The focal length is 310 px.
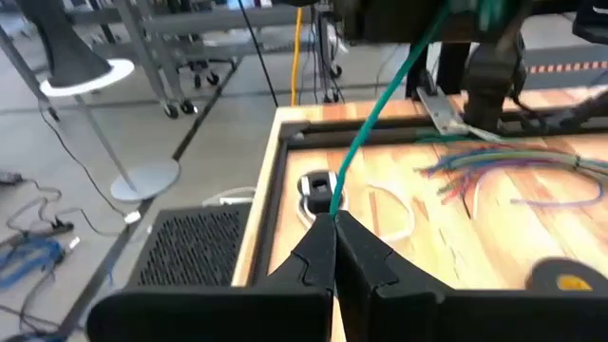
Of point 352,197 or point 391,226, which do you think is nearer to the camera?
point 391,226

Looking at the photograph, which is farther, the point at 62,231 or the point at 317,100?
the point at 317,100

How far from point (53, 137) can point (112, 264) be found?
1621 millimetres

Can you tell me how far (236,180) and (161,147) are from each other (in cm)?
71.4

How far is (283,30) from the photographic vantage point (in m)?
2.31

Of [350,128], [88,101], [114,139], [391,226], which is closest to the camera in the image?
[391,226]

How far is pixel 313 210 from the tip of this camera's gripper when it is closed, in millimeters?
348

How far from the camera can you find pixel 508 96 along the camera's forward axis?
20.06 inches

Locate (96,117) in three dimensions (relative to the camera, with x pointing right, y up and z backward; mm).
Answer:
(-1758, 475, -2550)

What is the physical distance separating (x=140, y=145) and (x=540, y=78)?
9.456 feet

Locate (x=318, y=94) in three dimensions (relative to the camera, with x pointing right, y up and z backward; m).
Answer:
(0.091, 0.593, -2.298)

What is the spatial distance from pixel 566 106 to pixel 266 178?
0.58m

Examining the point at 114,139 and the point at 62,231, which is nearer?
the point at 62,231

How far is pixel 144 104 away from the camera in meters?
2.65

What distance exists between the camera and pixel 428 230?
0.41m

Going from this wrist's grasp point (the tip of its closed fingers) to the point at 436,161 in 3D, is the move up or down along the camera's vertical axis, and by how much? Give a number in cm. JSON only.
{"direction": "up", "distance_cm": 3.9}

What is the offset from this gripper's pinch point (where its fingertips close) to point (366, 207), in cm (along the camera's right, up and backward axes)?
(7.8, -3.1, -34.8)

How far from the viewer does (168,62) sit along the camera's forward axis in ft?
7.34

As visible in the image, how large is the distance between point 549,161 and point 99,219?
1856 mm

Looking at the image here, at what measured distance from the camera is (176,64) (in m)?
2.36

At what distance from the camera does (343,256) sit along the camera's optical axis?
0.08 meters

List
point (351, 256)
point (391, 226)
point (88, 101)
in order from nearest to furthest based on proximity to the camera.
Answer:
point (351, 256)
point (391, 226)
point (88, 101)

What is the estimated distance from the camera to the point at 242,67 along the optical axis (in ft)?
10.30

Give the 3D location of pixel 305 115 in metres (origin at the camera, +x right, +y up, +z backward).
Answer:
(-0.003, 0.130, -0.683)

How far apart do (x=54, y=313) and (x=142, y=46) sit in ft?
5.64

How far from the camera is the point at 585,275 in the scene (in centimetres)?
32.2

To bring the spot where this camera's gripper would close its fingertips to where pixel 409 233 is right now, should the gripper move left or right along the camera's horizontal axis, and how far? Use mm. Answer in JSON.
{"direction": "right", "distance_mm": 128}
